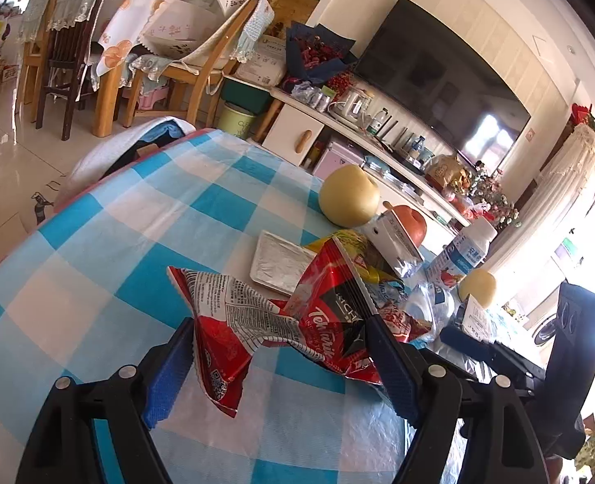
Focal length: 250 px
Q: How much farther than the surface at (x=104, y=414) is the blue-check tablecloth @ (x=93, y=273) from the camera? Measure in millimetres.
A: That's about 73 mm.
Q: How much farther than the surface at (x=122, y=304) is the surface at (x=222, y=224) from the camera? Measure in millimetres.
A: That's about 98 mm.
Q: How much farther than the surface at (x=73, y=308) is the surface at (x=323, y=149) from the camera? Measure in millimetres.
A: That's about 1255 mm.
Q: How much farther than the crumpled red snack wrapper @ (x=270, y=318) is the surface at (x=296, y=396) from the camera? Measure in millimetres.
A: That's about 26 mm.
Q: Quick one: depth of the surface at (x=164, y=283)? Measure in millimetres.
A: Close to 147 mm.
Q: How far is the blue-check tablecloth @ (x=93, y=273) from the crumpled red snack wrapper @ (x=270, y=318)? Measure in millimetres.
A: About 119 mm apart.
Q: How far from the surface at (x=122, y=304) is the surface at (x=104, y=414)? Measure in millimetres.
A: roughly 87 mm
